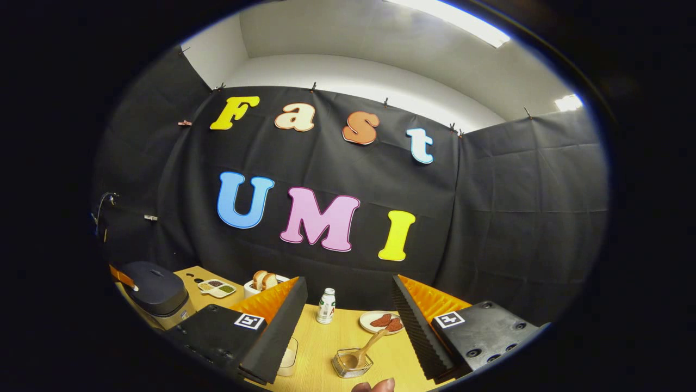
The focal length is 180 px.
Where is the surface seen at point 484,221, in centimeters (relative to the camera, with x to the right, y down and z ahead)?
(78.0, 14.1, 77.1)

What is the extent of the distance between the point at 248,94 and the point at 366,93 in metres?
0.877

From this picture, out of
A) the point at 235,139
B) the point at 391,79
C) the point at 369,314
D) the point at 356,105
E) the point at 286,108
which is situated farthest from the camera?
the point at 391,79

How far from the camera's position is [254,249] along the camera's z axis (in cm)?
78.6

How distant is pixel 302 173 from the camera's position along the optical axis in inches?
34.86

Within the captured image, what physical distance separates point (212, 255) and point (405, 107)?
1807 mm

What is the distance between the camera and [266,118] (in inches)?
32.65

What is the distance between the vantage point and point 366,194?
92.6 cm

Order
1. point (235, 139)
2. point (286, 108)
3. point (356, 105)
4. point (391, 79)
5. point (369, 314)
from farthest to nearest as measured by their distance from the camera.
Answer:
point (391, 79)
point (356, 105)
point (286, 108)
point (235, 139)
point (369, 314)

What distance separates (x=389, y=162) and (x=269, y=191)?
686mm

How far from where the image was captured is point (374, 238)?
0.896 m

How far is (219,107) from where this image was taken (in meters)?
0.710

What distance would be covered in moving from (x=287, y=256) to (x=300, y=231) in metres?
0.169

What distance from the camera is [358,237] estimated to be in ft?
2.902

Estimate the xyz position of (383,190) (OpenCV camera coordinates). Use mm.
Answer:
(192, -57, 945)

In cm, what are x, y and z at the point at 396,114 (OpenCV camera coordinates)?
(33.3, -67.8, 106.1)

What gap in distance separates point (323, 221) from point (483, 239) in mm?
896

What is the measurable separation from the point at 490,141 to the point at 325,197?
118.2 centimetres

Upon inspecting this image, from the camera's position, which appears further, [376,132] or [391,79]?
[391,79]

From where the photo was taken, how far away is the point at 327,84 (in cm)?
102.9

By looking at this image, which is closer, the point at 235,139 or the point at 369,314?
the point at 369,314

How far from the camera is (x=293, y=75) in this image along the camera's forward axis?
37.10 inches
